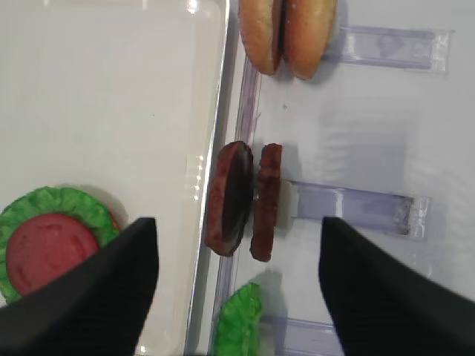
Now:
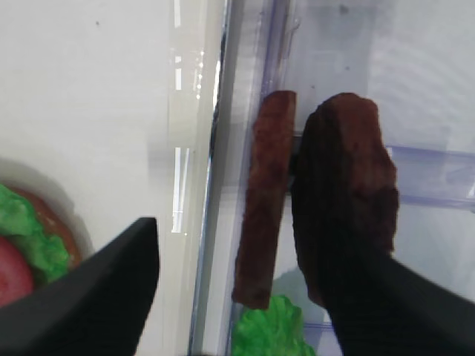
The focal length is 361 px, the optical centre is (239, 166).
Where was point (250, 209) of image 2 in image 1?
[211, 189]
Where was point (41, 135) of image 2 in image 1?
[116, 173]
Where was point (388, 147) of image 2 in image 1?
[320, 185]
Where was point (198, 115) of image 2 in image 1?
[203, 163]
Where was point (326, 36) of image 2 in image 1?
[276, 120]
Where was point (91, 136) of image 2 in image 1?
[143, 175]
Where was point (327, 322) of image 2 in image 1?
[291, 317]
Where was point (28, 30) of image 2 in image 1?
[118, 118]
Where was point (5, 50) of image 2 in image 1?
[105, 128]
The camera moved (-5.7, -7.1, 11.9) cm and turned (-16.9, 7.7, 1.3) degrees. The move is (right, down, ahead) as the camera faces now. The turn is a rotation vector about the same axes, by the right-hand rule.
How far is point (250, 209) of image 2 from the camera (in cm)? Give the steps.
Match in image 1: (211, 189)
Lens distortion: small
Without the rotation = (211, 189) rotated by (16.9, -7.7, -1.3) degrees = (159, 81)
Shift in y = 81 - 209 = -128 px
Pixels from centre = 81 - 166 = -85 px
Depth = (focal length * move down - pixels from centre * move ahead) / shift = (361 * (-7.1) - (-85) * 11.9) / (-128) = (-2563.1 - (-1011.5)) / (-128) = -1551.6 / (-128) = 12.1 cm
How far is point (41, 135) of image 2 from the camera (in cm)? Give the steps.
Match in image 1: (116, 173)
Lens distortion: small
Without the rotation = (116, 173) rotated by (16.9, -7.7, -1.3) degrees = (51, 65)
Shift in y = 65 - 135 = -70 px
Pixels from centre = 65 - 166 = -101 px
Depth = (focal length * move down - pixels from centre * move ahead) / shift = (361 * (-7.1) - (-101) * 11.9) / (-70) = (-2563.1 - (-1201.9)) / (-70) = -1361.2 / (-70) = 19.4 cm
